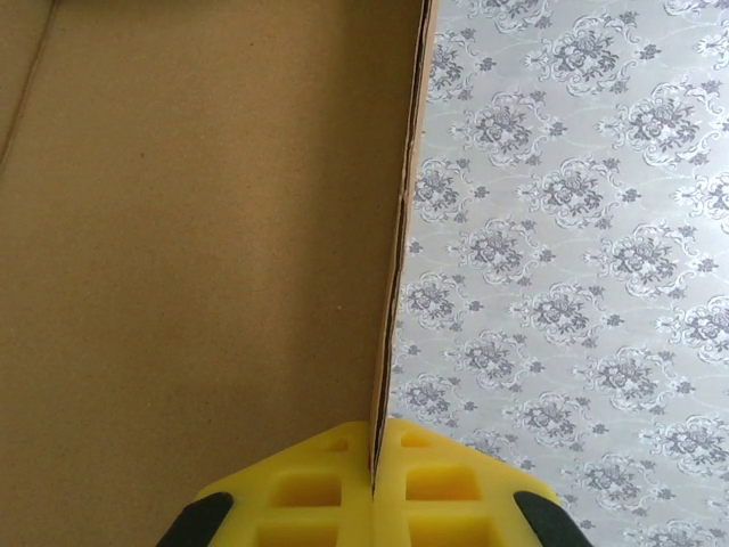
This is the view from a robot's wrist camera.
(1) the point at (x=325, y=95) or the point at (x=604, y=307) nearer to camera
Solution: That would be the point at (x=325, y=95).
(2) Work out how far the point at (x=247, y=18) is from the camera's viewpoint.
Solution: Approximately 14.7 centimetres.
(3) Checking: how far is the point at (x=38, y=190) from my camera right now?
Solution: 14.9 centimetres.
(4) How much distance lies between the point at (x=412, y=255) and the point at (x=247, y=18), point to point?
Solution: I'd say 34.3 centimetres.
(5) farther from camera: the point at (x=131, y=246) or the point at (x=412, y=255)?
Solution: My answer is the point at (x=412, y=255).
(6) In this picture, how far from the camera is the point at (x=289, y=431)?
Solution: Somewhere near 12.3 centimetres.
(7) How far is the point at (x=325, y=95) from the point at (x=289, y=431)?
Solution: They're about 10.0 centimetres apart.
